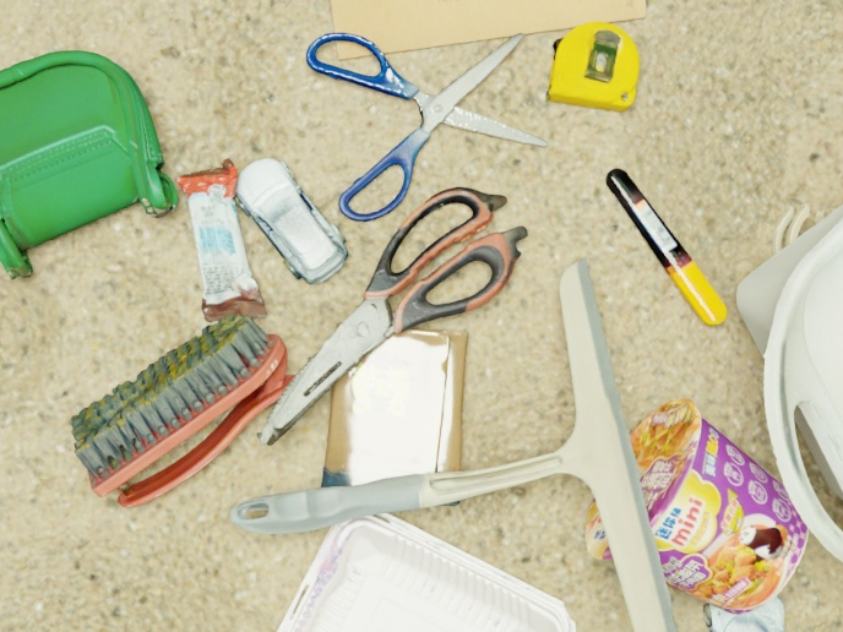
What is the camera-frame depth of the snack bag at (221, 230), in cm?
72.8
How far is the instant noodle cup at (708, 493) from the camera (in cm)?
68.8
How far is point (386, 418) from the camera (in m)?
0.709
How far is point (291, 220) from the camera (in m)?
0.716
